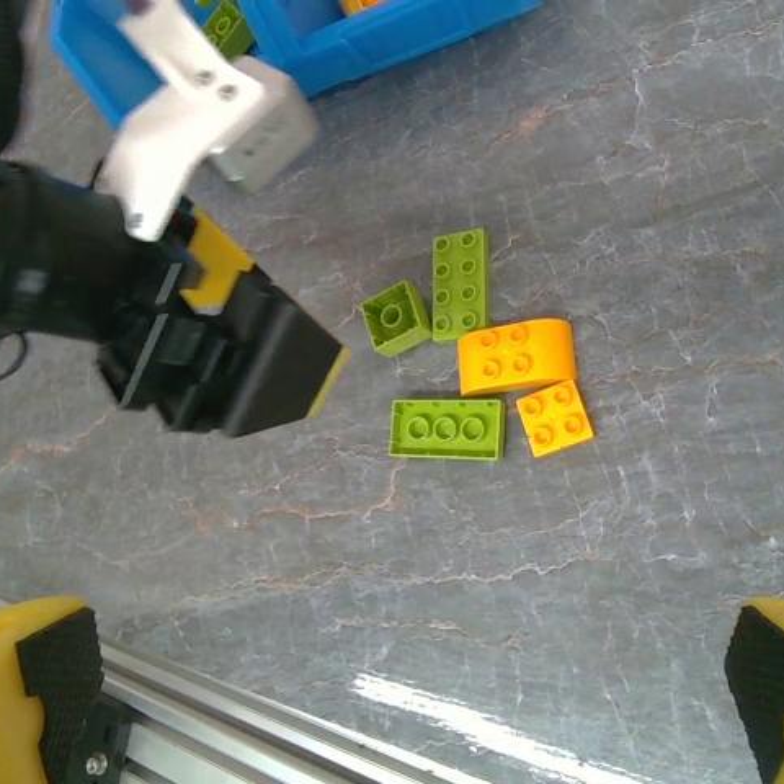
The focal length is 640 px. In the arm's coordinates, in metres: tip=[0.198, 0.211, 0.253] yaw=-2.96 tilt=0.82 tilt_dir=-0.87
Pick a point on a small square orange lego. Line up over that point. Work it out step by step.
Small square orange lego: at (554, 417)
Going straight down, the gripper lands at: (648, 566)
Offset right in the image ~ -0.038 m
Offset up in the image ~ 0.073 m
Image right, in the arm's axes = (cos(yaw), sin(yaw)) = (cos(-2.96), sin(-2.96)) = (-0.984, -0.181)
Image up, in the arm's axes = (-sin(yaw), cos(yaw)) = (0.181, -0.984)
Move = offset right * image right + offset up * image up = -0.038 * (-0.984, -0.181) + 0.073 * (0.181, -0.984) = (0.051, -0.065) m
Goal = tip + move = (0.198, 0.211) + (0.051, -0.065) = (0.249, 0.146) m
Length of the move = sqrt(0.051**2 + (-0.065)**2) = 0.083 m
Lined up before moving (within 0.02 m)? 0.083 >= 0.02, so no
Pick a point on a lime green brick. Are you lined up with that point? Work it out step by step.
Lime green brick: at (430, 428)
Going straight down, the gripper lands at: (648, 566)
Offset right in the image ~ -0.108 m
Offset up in the image ~ 0.073 m
Image right, in the arm's axes = (cos(yaw), sin(yaw)) = (cos(-2.96), sin(-2.96)) = (-0.984, -0.181)
Image up, in the arm's axes = (-sin(yaw), cos(yaw)) = (0.181, -0.984)
Move = offset right * image right + offset up * image up = -0.108 * (-0.984, -0.181) + 0.073 * (0.181, -0.984) = (0.119, -0.052) m
Goal = tip + move = (0.198, 0.211) + (0.119, -0.052) = (0.317, 0.159) m
Length of the move = sqrt(0.119**2 + (-0.052)**2) = 0.130 m
Lined up (within 0.02 m)? 0.130 >= 0.02, so no
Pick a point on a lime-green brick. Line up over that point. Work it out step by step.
Lime-green brick: at (459, 253)
Going straight down, the gripper lands at: (648, 566)
Offset right in the image ~ -0.088 m
Offset up in the image ~ 0.173 m
Image right, in the arm's axes = (cos(yaw), sin(yaw)) = (cos(-2.96), sin(-2.96)) = (-0.984, -0.181)
Image up, in the arm's axes = (-sin(yaw), cos(yaw)) = (0.181, -0.984)
Move = offset right * image right + offset up * image up = -0.088 * (-0.984, -0.181) + 0.173 * (0.181, -0.984) = (0.118, -0.154) m
Goal = tip + move = (0.198, 0.211) + (0.118, -0.154) = (0.316, 0.057) m
Length of the move = sqrt(0.118**2 + (-0.154)**2) = 0.194 m
Lined up before moving (within 0.02 m)? 0.194 >= 0.02, so no
